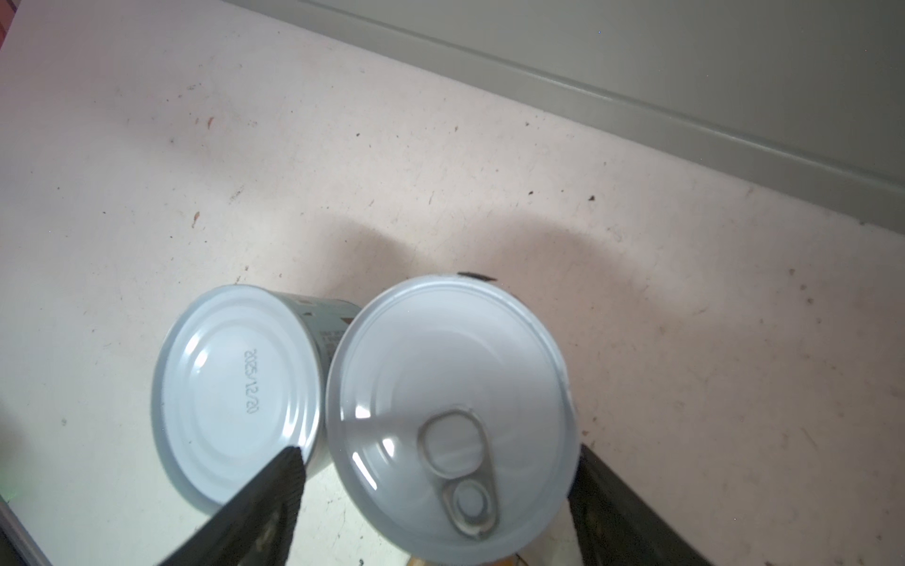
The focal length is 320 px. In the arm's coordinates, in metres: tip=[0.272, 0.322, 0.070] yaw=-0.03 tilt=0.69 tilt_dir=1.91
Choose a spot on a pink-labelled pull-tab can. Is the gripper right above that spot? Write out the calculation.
Pink-labelled pull-tab can: at (441, 382)
Where the gripper would land: (430, 462)
Offset right in the picture ≈ 0.004 m
Offset up in the picture ≈ 0.022 m
Picture right, in the arm's axes = (cos(yaw), sin(yaw)) = (cos(-0.03), sin(-0.03)) = (1.000, -0.030)
Picture up, in the arm's axes = (-sin(yaw), cos(yaw)) = (0.030, 1.000)
Move = offset right * picture right + offset up * picture up = 0.004 * (1.000, -0.030) + 0.022 * (0.030, 1.000) = (0.005, 0.022) m
Target = tip + move = (0.272, 0.322) + (0.005, 0.022) = (0.277, 0.344) m
Distance to move = sqrt(0.005^2 + 0.022^2) = 0.023 m
Lined up (within 0.02 m)? 0.023 >= 0.02, so no
